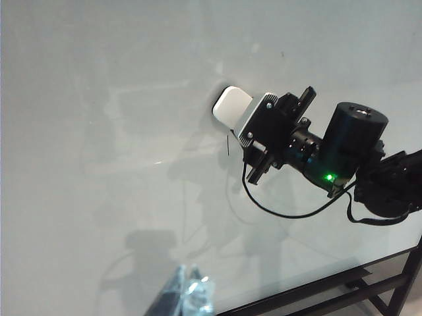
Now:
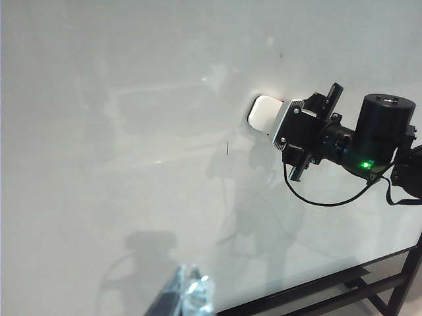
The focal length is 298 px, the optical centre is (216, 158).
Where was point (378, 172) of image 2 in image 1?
moved
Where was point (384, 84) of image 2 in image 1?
[385, 84]
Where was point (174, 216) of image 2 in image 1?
[174, 216]
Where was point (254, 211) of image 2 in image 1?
[254, 211]
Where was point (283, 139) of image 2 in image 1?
moved
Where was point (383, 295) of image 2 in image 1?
[384, 295]
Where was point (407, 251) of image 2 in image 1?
[408, 251]
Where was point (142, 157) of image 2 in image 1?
[142, 156]
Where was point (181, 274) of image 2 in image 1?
[181, 274]
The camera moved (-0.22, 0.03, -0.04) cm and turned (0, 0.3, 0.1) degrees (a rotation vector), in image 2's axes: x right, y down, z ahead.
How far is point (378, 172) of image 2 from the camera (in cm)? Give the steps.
Match in image 1: it moved, so can't triangulate
Depth by eye ≈ 41.6 cm
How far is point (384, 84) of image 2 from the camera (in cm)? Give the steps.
Match in image 1: (385, 84)
Lens distortion: small
With the camera's turn undone = (385, 84) rotated by (0, -0.3, -0.1) degrees = (383, 84)
Disparity in x = 383 - 384 = -1 px, too small to triangulate
Depth by eye ≈ 60.8 cm
